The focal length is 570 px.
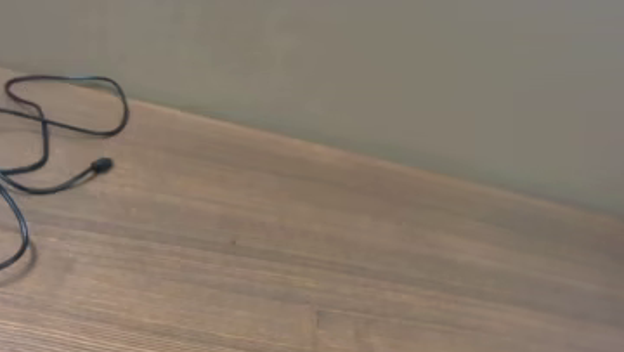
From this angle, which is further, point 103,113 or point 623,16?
point 623,16

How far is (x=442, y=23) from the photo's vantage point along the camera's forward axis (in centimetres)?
60.4

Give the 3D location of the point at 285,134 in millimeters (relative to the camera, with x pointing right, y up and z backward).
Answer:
(-32, 48, -655)

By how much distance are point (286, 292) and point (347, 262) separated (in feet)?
0.24

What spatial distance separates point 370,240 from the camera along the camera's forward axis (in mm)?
493

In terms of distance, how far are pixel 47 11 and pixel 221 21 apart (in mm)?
179

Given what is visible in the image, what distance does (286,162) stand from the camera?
0.58m

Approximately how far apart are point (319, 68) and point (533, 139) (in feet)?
0.88

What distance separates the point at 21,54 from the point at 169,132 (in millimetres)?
191

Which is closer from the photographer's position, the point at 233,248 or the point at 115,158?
the point at 233,248

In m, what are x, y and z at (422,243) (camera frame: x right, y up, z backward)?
(0.100, -0.062, -0.513)

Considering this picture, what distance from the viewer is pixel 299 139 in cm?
65.8

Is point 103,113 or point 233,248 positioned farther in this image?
point 103,113

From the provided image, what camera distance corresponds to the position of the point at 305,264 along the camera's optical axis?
1.425 ft

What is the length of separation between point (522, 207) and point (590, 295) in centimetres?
15.4

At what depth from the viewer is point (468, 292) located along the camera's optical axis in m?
0.47

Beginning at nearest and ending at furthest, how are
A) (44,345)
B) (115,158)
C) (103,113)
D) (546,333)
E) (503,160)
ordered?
(44,345)
(546,333)
(115,158)
(103,113)
(503,160)

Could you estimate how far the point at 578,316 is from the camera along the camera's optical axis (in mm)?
479

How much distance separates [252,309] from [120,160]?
206 mm

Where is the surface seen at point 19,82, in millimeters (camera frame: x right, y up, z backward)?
(-301, 96, -572)

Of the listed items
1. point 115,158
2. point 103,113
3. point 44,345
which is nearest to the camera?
point 44,345

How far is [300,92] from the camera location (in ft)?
2.07

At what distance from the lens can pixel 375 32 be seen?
60.4 centimetres
